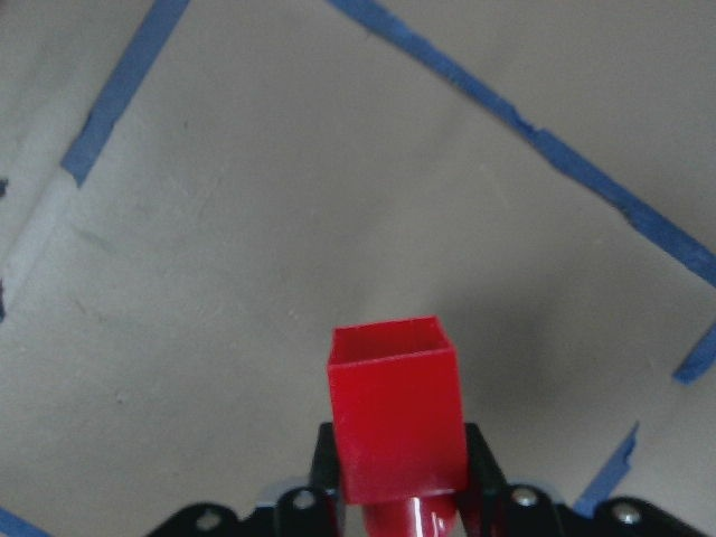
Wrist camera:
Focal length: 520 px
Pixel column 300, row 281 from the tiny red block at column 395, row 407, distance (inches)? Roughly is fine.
about 3 inches

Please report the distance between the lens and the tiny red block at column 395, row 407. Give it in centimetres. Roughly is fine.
about 13 centimetres

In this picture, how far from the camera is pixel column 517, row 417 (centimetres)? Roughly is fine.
about 21 centimetres

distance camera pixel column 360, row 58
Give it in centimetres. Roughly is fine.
about 18 centimetres

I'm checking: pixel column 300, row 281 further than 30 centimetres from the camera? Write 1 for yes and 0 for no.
0

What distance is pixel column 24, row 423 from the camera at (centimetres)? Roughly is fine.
about 20 centimetres

